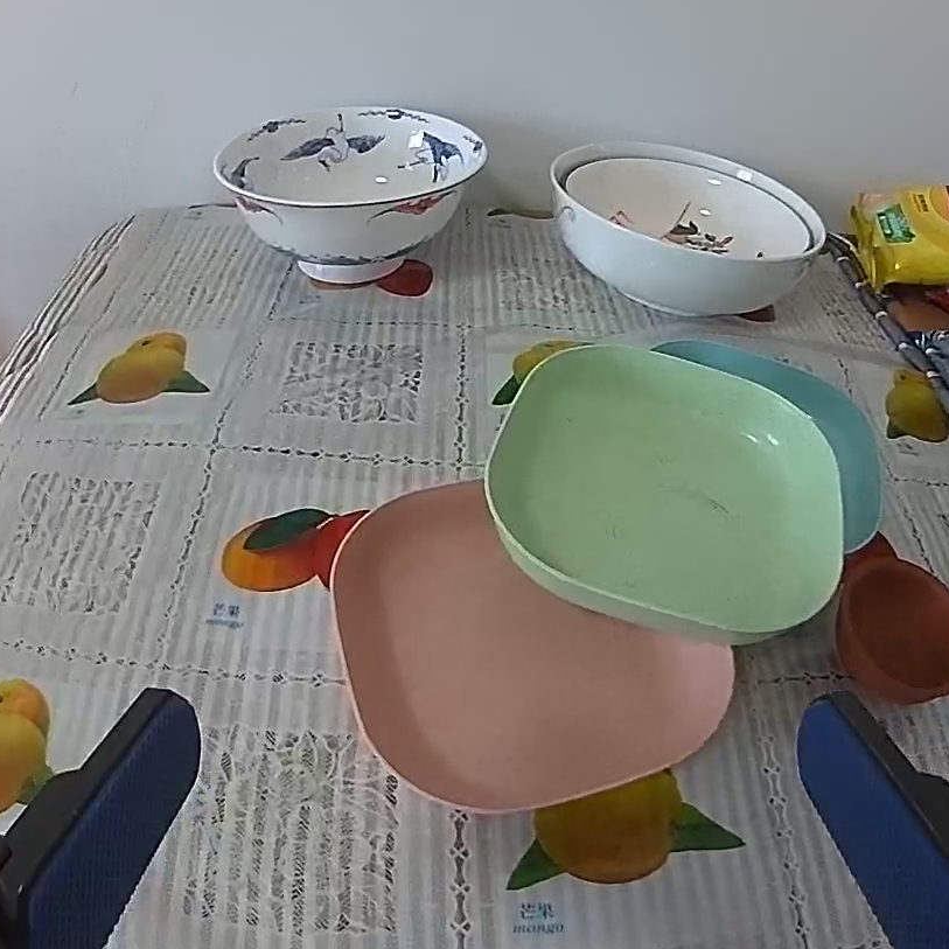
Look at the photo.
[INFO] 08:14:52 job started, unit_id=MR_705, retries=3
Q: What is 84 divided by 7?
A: 12
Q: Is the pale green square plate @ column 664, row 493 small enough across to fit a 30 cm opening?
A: yes
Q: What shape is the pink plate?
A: A square with rounded corners
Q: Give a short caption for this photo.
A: Colourful plates and white patterned bowls sit on a tablecloth printed with fruit.
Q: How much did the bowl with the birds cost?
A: Can't tell from the photo
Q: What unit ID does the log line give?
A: MR_705
